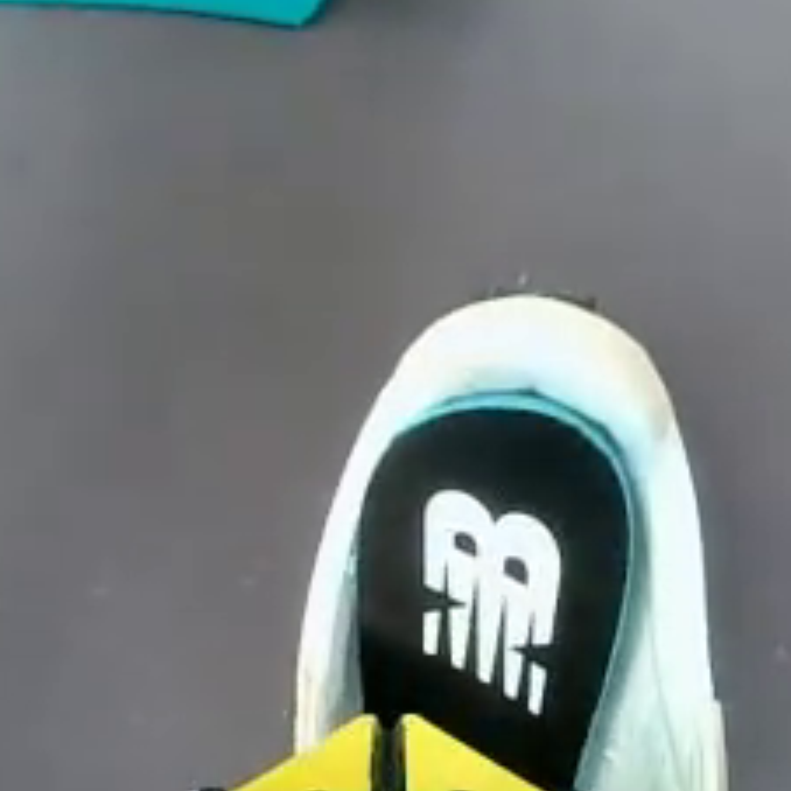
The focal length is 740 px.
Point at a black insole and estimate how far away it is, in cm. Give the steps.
Location: (491, 551)
Edge pixels: (359, 552), (621, 617)
Size in pixels = sqrt((621 - 359)^2 + (617 - 552)^2) = 270 px
Actual size ≈ 5.7 cm
Distance = focal length * actual size / size in pixels = 740 * 5.7 / 270 = 15.6 cm
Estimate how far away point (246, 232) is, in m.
0.266
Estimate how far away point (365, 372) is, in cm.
25.2
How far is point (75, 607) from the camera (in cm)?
25.6
